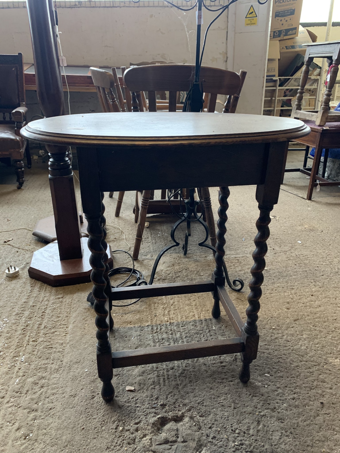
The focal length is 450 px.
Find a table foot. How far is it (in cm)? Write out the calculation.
Pixel: (61, 268)
Edges: (29, 267), (112, 265)
Apparent span = sqrt((112 - 29)**2 + (267 - 265)**2) = 83 px
Real span ~ 34.9 cm
Distance from the camera = focal length * real span / apparent span = 450 * 34.9 / 83 = 189.2 cm
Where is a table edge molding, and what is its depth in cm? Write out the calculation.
Pixel: (167, 140)
Edges: (25, 137), (308, 133)
Apparent span = sqrt((308 - 25)**2 + (137 - 133)**2) = 283 px
Real span ~ 67.3 cm
Distance from the camera = focal length * real span / apparent span = 450 * 67.3 / 283 = 107.0 cm
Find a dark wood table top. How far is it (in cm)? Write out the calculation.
Pixel: (163, 130)
Edges: (20, 132), (308, 127)
Apparent span = sqrt((308 - 20)**2 + (132 - 127)**2) = 288 px
Real span ~ 72.8 cm
Distance from the camera = focal length * real span / apparent span = 450 * 72.8 / 288 = 113.8 cm
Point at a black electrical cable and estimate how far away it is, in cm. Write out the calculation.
Pixel: (130, 273)
Edges: (122, 250), (133, 304)
Apparent span = sqrt((133 - 122)**2 + (304 - 250)**2) = 55 px
Real span ~ 23.4 cm
Distance from the camera = focal length * real span / apparent span = 450 * 23.4 / 55 = 191.5 cm
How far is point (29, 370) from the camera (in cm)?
142.4
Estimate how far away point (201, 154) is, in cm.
115.9
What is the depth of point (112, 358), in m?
1.303
